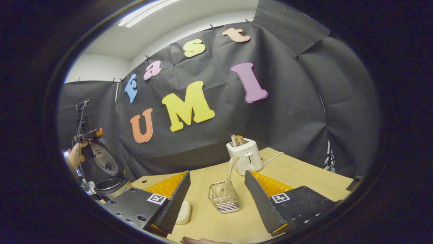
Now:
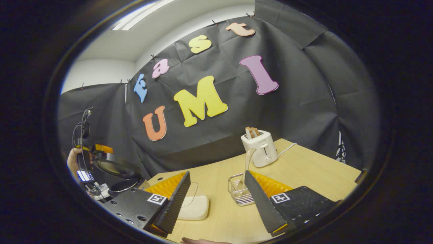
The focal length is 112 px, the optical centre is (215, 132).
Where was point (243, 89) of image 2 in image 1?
[232, 96]
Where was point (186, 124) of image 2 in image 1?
[172, 129]
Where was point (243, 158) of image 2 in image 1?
[225, 166]
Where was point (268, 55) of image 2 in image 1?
[260, 62]
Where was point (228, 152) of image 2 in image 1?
[213, 159]
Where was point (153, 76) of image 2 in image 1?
[145, 77]
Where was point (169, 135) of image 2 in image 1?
[155, 138]
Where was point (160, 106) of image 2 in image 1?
[148, 108]
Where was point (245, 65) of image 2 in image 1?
[236, 72]
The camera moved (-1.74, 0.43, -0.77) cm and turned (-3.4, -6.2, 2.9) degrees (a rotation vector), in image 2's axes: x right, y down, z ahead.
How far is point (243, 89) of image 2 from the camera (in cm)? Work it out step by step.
In image 1: (232, 96)
Lens distortion: too large to triangulate
Estimated depth: about 64.1 cm
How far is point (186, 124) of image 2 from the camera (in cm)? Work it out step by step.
In image 1: (172, 129)
Lens distortion: small
Corrected for the turn = (172, 129) rotated by (3.4, 6.2, -2.9) degrees = (185, 124)
Parallax in x = 185 - 186 = -1 px, too small to triangulate
Estimated depth: about 81.4 cm
